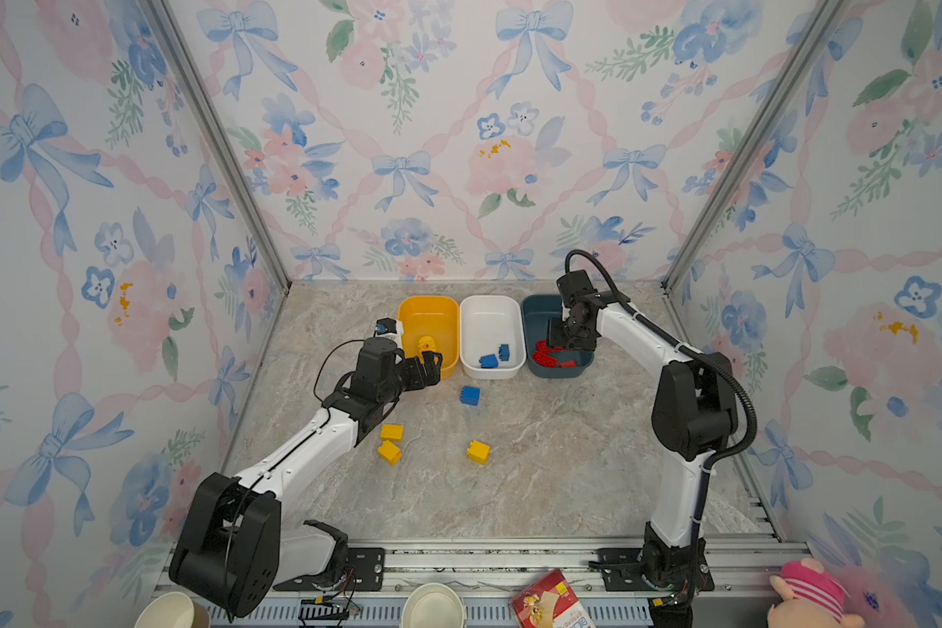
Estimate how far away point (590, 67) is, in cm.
82.5
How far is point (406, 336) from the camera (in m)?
1.077
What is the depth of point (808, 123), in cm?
78.8
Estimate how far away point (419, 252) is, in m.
1.181
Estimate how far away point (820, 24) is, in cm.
72.8
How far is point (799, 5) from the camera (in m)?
0.747
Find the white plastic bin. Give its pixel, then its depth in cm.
(492, 329), 112.4 cm
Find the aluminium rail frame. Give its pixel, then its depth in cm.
(485, 571), 76.8 cm
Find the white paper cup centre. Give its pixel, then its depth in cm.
(437, 605), 72.7 cm
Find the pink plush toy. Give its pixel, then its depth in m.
(811, 596), 0.675 m
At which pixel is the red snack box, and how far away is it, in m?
(552, 601), 0.693 m
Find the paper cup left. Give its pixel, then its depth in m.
(168, 607), 0.647 m
